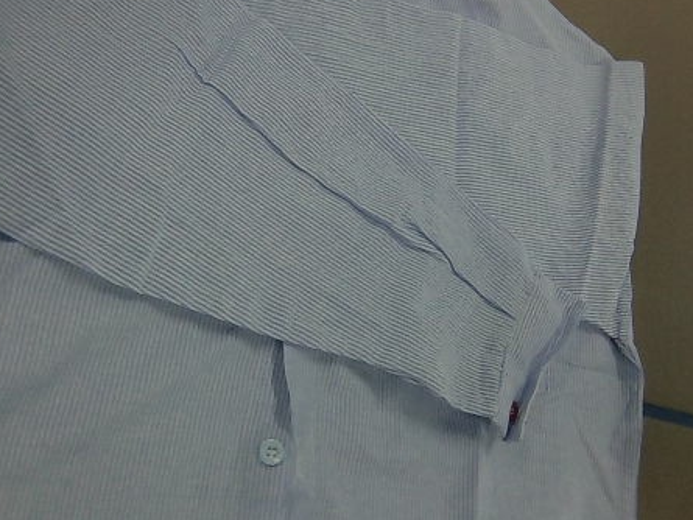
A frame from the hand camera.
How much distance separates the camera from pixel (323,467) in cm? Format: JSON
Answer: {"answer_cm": 38.2}
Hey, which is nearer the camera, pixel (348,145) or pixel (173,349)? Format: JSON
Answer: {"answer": "pixel (173,349)"}
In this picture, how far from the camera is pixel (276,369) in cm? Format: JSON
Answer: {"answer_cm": 37.8}
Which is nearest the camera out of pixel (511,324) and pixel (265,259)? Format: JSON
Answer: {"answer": "pixel (265,259)"}
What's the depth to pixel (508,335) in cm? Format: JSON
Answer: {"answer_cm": 46.0}
